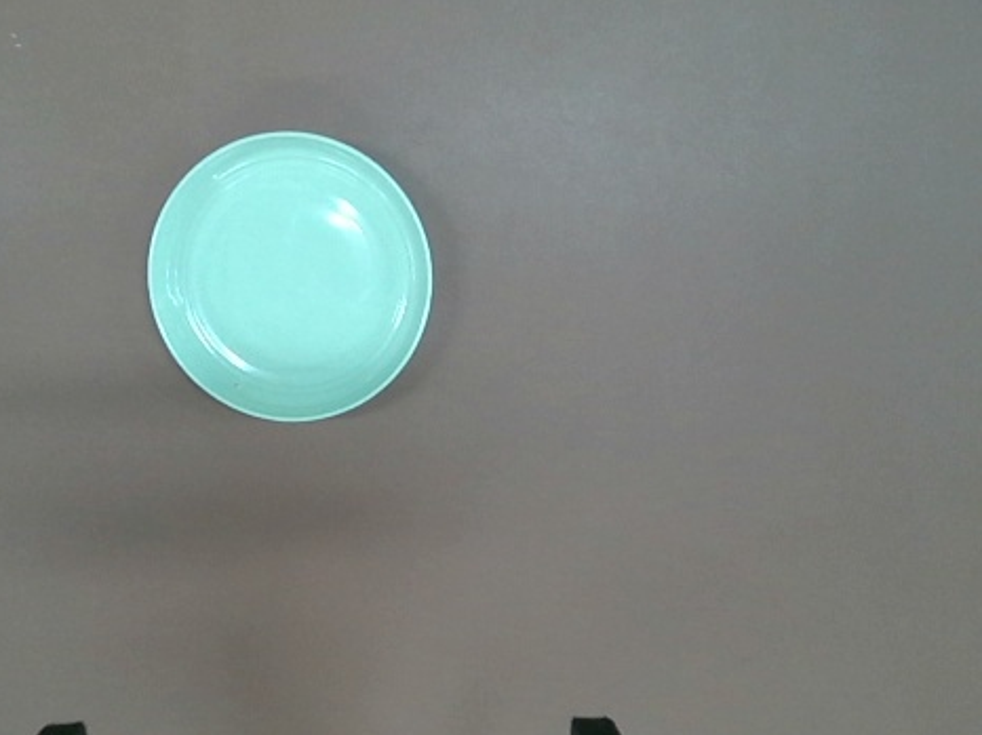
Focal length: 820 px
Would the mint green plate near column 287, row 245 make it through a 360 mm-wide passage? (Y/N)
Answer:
Y
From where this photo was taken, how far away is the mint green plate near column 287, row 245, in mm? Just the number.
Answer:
579
